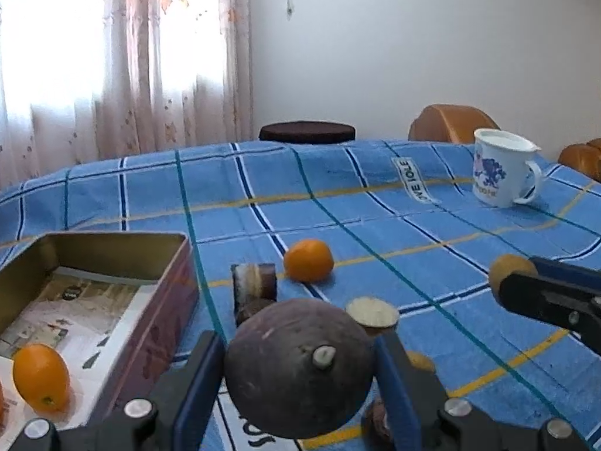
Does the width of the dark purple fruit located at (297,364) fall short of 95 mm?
yep

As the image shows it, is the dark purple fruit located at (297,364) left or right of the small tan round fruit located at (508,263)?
left

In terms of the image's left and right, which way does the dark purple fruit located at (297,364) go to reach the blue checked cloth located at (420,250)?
right

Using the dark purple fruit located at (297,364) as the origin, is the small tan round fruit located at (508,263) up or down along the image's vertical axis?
up

